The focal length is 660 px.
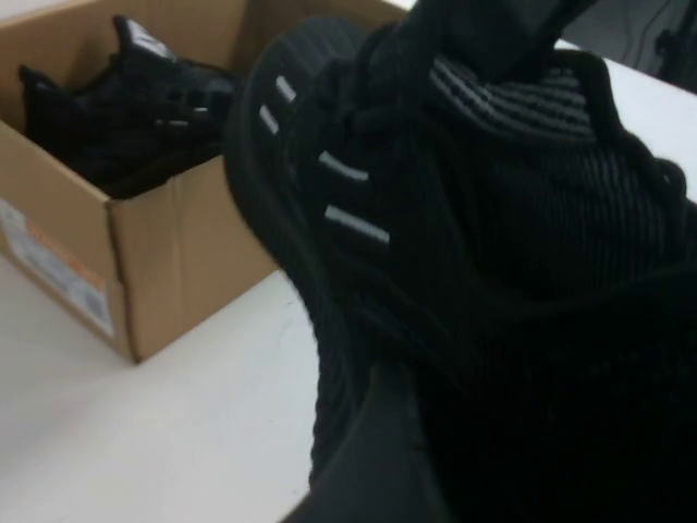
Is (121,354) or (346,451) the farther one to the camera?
(121,354)

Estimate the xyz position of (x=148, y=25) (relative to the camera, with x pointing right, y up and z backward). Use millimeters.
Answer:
(-157, 202, -535)

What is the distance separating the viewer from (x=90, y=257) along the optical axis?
1.179 ft

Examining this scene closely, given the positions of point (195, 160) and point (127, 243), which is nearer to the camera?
point (127, 243)

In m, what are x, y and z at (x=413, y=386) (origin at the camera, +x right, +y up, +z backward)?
(0.010, -0.017, -0.099)

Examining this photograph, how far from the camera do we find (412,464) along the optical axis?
0.251 feet

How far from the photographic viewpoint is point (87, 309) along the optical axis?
0.403 metres

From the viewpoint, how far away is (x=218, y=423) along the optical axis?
386 mm

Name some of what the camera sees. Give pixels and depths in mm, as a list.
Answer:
- box (174, 262): 379 mm

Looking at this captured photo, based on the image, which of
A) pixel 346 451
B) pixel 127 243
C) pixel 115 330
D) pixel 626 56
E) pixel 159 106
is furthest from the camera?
pixel 626 56

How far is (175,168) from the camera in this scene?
50.7 cm

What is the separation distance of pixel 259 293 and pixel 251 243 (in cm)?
4.6

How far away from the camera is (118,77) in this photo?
1.609 ft

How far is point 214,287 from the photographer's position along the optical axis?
1.398ft

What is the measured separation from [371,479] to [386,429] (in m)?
0.013

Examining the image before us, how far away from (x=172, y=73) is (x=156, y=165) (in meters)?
0.069

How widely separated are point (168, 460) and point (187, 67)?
29.7cm

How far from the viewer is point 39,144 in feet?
1.479
